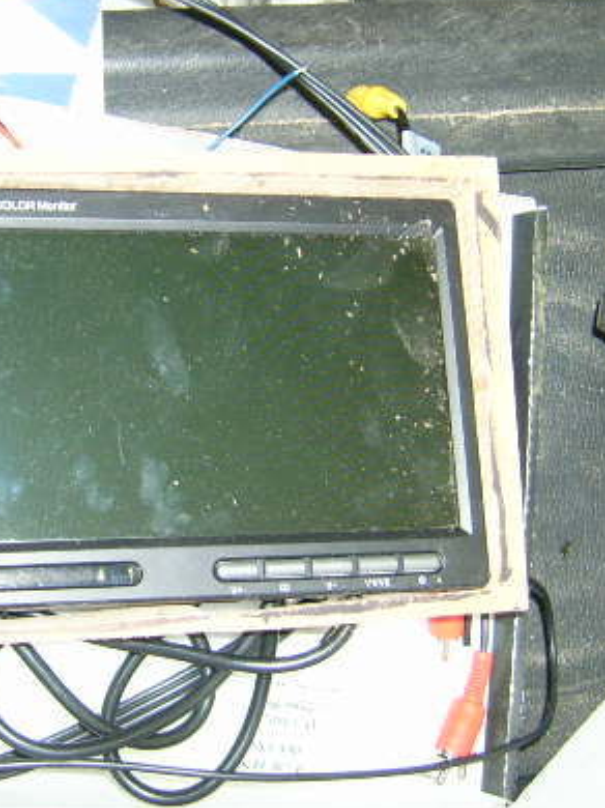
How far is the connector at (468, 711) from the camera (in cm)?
40.0
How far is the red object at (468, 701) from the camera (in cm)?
40.0
